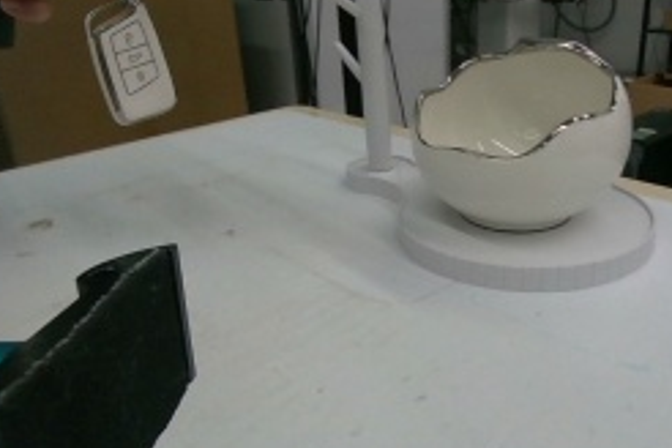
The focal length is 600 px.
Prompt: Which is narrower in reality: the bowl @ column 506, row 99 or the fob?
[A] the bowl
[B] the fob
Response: [B] the fob

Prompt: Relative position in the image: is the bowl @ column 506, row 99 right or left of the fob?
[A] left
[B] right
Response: [B] right

